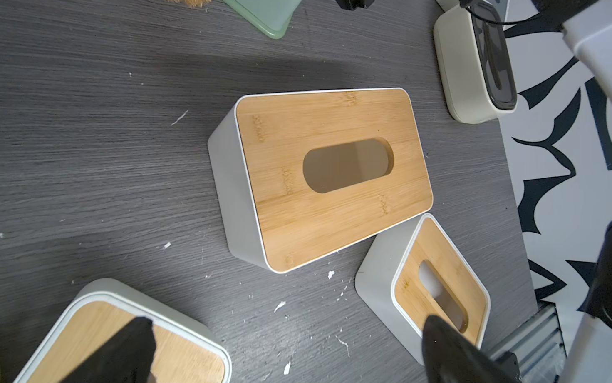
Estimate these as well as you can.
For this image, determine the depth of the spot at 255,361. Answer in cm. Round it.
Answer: Around 29 centimetres
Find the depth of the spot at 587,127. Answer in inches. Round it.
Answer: Around 24 inches
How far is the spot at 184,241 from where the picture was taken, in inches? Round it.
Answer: Around 10 inches
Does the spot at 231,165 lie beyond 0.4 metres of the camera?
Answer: Nope
